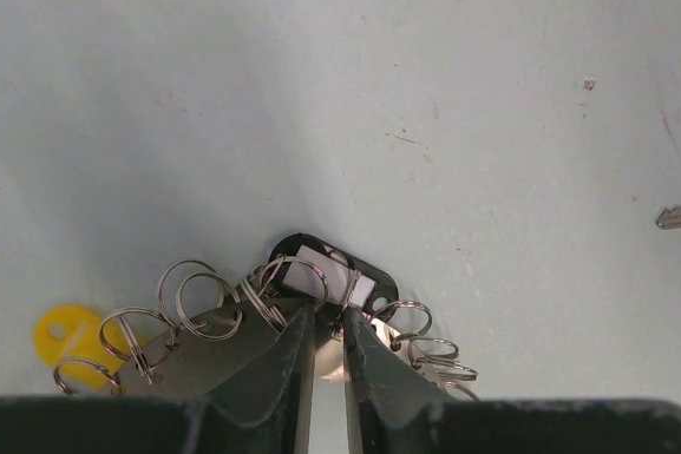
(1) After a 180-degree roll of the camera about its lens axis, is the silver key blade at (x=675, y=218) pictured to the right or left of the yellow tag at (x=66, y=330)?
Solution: left
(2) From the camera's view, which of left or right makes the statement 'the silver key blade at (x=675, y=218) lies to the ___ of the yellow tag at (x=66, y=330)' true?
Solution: right
